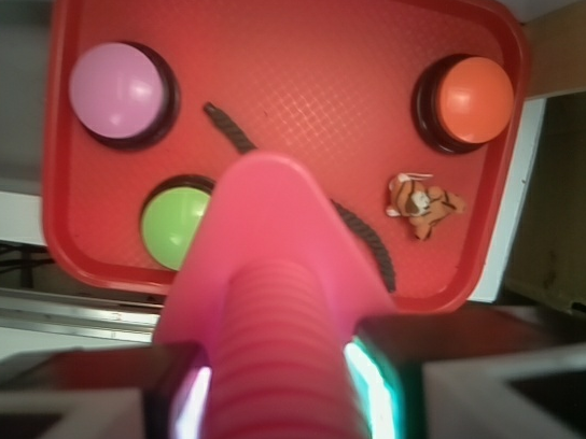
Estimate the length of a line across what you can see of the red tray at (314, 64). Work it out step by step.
True size ~ 41.4 cm
Edges: (47, 118), (511, 152)
Size in pixels = sqrt((511 - 47)**2 + (152 - 118)**2) = 465 px
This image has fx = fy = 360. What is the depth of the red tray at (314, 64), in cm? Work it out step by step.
Depth = focal length * true size / size in pixels = 360 * 41.4 / 465 = 32.1 cm
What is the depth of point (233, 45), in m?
0.295
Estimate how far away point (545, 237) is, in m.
0.364
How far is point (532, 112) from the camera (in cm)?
33.3
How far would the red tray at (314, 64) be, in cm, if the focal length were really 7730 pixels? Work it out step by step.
Depth = focal length * true size / size in pixels = 7730 * 41.4 / 465 = 688.2 cm
